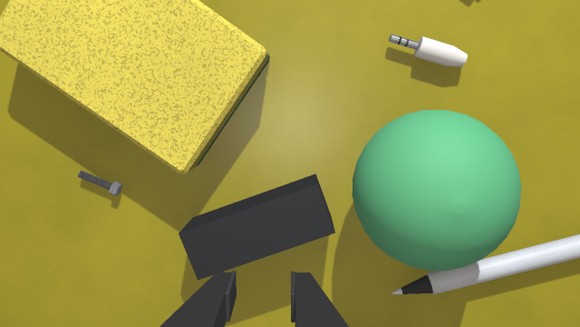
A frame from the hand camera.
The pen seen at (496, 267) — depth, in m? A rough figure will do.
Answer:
Approximately 0.21 meters.
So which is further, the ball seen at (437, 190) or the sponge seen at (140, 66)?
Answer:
The sponge.
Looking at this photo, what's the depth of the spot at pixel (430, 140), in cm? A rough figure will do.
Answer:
Approximately 16 centimeters.
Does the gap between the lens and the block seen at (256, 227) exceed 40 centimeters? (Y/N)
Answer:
N.
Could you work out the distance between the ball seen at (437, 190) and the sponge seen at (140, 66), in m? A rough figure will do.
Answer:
Approximately 0.13 meters.
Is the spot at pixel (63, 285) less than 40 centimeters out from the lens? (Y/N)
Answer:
Y.
